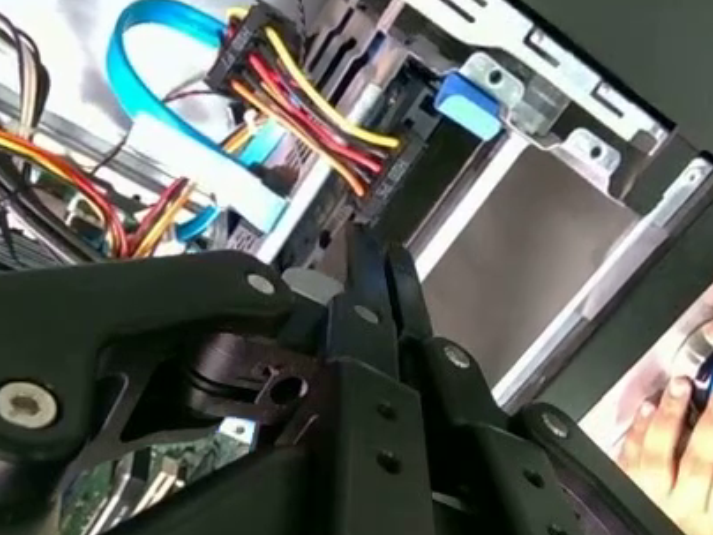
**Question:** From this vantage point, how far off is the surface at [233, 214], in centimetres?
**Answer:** 26.0

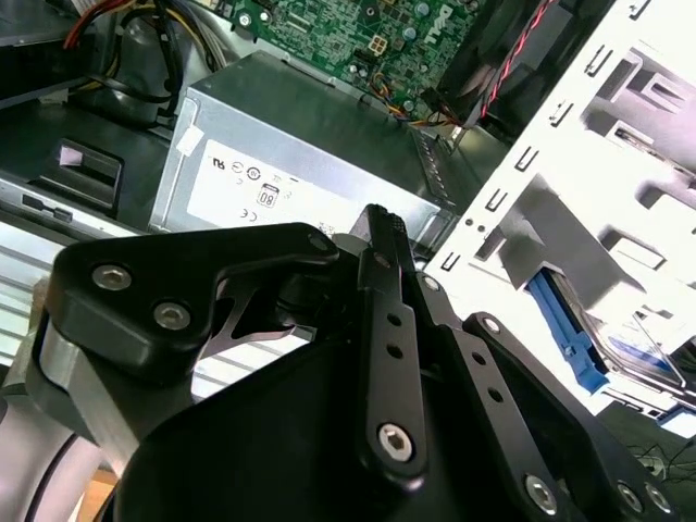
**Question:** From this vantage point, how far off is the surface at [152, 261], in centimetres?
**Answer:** 8.3

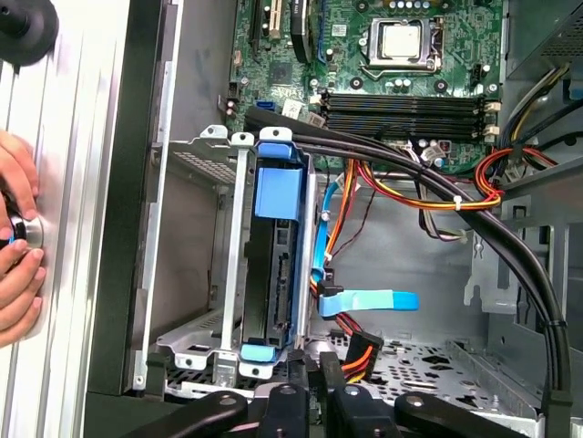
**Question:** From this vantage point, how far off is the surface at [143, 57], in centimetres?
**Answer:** 18.7

